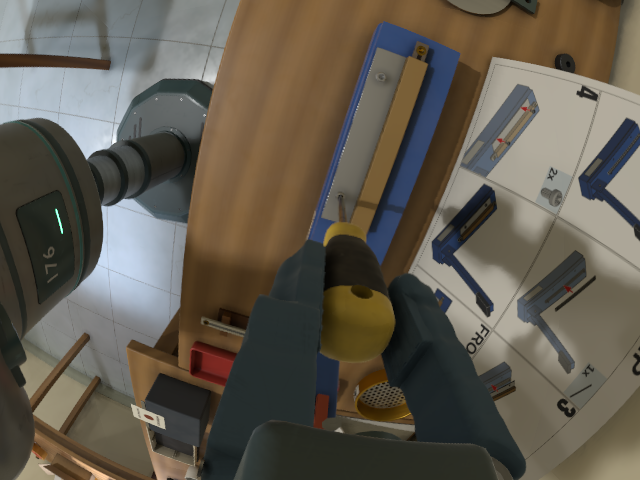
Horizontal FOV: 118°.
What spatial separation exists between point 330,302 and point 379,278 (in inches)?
1.18

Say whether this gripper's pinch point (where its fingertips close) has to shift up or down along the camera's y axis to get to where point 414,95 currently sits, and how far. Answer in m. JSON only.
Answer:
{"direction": "up", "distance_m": 0.146}

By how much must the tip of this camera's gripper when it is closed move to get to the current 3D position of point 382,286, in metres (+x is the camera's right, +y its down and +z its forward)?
(0.027, 0.003, -0.023)

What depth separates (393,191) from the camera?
0.300 meters

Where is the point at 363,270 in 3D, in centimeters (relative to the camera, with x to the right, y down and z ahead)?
(1.9, 1.3, 13.2)

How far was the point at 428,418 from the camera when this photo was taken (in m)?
0.090

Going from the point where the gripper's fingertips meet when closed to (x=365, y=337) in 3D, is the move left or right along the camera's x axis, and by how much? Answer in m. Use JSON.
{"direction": "right", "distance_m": 0.018}

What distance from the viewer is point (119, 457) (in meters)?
1.374

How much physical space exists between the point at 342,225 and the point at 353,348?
0.302ft

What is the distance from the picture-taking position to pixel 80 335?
62.81 inches

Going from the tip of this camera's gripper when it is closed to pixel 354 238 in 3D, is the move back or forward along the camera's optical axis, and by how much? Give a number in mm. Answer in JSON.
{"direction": "forward", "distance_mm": 20}

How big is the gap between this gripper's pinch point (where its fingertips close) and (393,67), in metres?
0.212

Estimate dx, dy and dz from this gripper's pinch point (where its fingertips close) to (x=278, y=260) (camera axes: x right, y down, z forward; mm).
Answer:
(-52, 11, 250)

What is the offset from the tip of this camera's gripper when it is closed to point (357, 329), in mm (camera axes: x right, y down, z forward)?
(15, 16, -44)

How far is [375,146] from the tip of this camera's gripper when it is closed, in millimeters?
176

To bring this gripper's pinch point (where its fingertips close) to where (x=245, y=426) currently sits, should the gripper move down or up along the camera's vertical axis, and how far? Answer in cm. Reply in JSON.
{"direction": "down", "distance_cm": 2.0}

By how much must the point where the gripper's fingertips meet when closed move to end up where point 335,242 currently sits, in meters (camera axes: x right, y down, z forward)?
(0.009, -0.015, 0.009)

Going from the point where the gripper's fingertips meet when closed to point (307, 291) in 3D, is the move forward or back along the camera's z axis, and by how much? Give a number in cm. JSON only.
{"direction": "back", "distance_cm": 4.6}

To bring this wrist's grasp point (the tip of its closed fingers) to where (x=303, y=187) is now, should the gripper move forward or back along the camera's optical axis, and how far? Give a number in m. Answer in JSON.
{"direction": "forward", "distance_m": 0.210}

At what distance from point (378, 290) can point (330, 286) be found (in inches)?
0.75
